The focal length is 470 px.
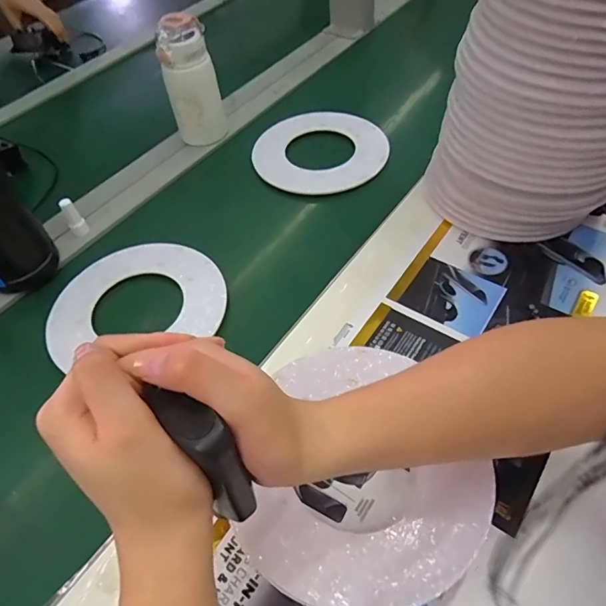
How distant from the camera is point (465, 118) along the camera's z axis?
46.5 centimetres

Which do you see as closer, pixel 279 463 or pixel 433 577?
pixel 279 463

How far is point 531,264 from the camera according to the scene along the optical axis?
0.516 meters

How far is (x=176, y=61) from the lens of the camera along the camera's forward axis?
616 mm

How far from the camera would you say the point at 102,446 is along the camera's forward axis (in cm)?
19.6

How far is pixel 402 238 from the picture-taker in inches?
22.22

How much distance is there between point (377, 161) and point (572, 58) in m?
0.310

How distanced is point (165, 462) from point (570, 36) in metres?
0.415

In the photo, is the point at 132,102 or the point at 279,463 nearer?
the point at 279,463

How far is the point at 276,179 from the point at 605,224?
1.353ft

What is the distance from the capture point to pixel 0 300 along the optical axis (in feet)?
1.779

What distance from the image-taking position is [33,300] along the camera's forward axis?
560 millimetres

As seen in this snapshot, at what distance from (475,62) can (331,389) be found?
32.9 cm

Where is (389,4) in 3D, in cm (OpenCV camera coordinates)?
(18.2, -62.5, 97.9)

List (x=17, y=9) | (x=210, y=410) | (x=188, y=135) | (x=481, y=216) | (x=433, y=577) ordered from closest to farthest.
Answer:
1. (x=210, y=410)
2. (x=433, y=577)
3. (x=481, y=216)
4. (x=188, y=135)
5. (x=17, y=9)

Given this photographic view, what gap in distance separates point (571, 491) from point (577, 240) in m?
0.294

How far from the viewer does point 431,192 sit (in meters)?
0.565

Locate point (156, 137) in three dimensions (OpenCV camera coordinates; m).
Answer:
(-0.243, -0.275, 0.777)

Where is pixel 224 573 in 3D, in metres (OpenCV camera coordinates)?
(-0.060, 0.206, 0.355)

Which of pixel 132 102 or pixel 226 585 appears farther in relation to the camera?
pixel 132 102

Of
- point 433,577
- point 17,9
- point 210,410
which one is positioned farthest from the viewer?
point 17,9

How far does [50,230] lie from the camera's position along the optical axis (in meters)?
0.582

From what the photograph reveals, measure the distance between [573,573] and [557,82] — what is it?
38.5 cm
